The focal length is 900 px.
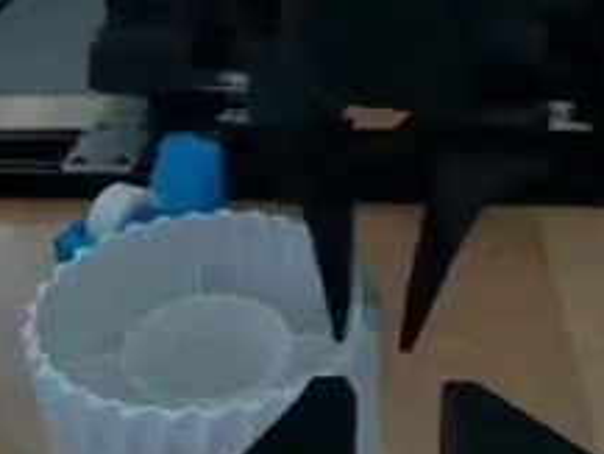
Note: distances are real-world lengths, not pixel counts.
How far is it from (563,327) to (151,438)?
11.55 inches

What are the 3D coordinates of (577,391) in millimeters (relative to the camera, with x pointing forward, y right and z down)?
(440, 136, 81)

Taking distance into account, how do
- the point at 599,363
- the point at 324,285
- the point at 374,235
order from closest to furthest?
the point at 324,285
the point at 599,363
the point at 374,235

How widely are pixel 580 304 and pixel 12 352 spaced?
1.030 ft

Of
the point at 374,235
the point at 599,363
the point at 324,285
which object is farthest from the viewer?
the point at 374,235

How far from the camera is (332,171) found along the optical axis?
27.3 centimetres

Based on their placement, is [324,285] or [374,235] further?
[374,235]

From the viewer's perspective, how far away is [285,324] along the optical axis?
1.010ft

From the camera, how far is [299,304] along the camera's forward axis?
1.056ft

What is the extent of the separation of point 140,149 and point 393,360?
0.274 m

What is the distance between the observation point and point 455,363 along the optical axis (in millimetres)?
462

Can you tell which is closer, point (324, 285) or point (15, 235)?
point (324, 285)

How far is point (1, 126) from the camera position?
71.9 centimetres

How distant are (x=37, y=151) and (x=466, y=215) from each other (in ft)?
1.539

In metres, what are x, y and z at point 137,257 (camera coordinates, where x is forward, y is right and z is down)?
(0.322, -0.058, 0.011)

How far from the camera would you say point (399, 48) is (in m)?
0.214

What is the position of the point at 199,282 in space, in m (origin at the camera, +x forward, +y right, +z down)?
(0.331, -0.038, 0.021)

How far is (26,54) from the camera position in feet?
10.211

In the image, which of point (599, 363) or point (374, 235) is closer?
point (599, 363)

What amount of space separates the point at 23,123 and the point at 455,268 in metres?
0.382

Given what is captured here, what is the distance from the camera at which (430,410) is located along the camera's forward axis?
1.416 ft

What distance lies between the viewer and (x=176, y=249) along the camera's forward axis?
32.7cm

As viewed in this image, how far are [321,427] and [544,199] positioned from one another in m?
0.536
